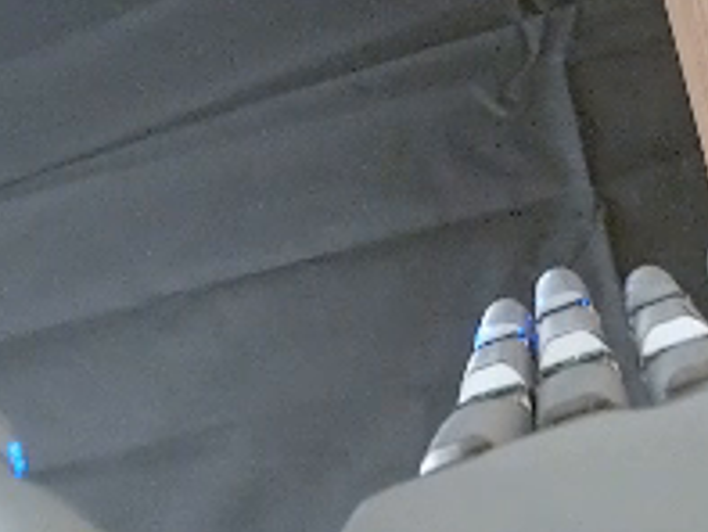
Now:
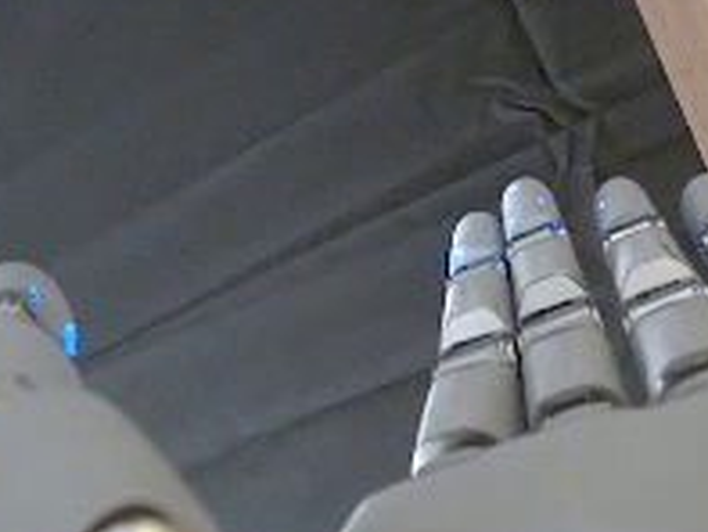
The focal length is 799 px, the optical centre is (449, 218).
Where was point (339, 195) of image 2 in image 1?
[291, 50]
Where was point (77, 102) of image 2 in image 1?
out of view
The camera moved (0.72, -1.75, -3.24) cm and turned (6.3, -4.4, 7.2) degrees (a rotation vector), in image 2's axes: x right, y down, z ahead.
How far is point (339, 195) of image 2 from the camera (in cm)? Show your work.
Match in image 1: (291, 50)
Lens distortion: small, but non-square pixels can throw off triangulation
Depth ≈ 59.6 cm
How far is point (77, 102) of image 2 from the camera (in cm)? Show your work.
Match in image 1: out of view, so can't triangulate
Depth ≈ 66.9 cm
